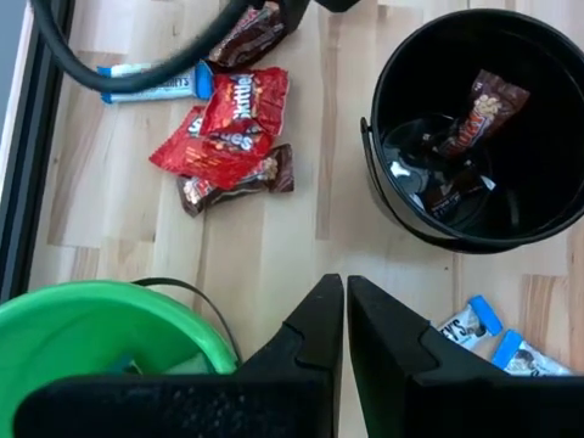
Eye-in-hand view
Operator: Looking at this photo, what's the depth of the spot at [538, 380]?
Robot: That's 1.3 inches.
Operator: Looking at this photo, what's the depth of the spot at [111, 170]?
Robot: That's 13.4 inches.
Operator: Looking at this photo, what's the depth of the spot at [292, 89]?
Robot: That's 13.8 inches.
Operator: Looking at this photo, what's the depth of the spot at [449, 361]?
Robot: That's 2.4 inches.
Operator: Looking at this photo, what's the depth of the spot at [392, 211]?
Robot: That's 9.8 inches.
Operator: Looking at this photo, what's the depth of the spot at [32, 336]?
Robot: That's 8.6 inches.
